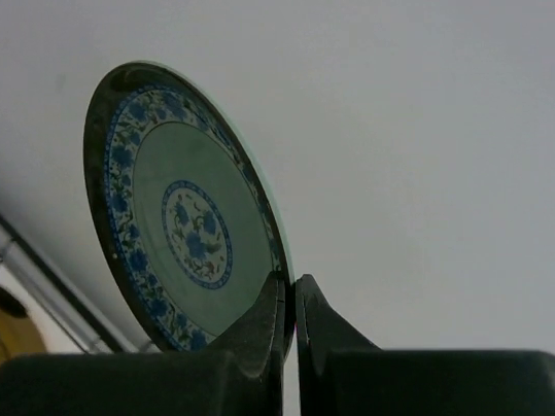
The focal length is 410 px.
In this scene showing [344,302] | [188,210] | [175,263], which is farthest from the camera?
[344,302]

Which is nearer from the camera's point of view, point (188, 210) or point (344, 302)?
point (188, 210)

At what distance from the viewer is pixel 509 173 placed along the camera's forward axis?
361mm

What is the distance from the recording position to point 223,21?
426mm

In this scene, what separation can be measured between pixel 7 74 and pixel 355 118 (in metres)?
0.467

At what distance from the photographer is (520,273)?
14.88 inches

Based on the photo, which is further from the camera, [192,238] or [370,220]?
[370,220]

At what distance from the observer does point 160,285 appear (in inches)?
8.93

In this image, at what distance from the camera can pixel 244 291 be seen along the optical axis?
185mm

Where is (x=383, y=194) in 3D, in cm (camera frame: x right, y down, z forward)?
(10.8, -1.4, 41.0)

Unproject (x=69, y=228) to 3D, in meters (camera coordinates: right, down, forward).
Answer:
(-0.294, 0.029, 0.586)

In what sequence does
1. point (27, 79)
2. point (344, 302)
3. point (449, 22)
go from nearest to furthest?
point (449, 22) → point (344, 302) → point (27, 79)

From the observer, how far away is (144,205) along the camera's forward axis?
217mm

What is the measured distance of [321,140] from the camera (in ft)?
1.377

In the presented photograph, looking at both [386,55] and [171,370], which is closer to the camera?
[171,370]

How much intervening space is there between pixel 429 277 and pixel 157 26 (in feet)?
1.312

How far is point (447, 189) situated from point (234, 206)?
0.280 meters

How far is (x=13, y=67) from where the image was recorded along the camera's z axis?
1.797 feet

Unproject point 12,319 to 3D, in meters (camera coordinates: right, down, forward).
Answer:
(-0.240, 0.102, 0.373)

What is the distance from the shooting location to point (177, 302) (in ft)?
0.729

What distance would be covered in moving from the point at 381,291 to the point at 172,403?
43.0 centimetres

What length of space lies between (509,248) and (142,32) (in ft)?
1.475

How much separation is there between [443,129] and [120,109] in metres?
0.292
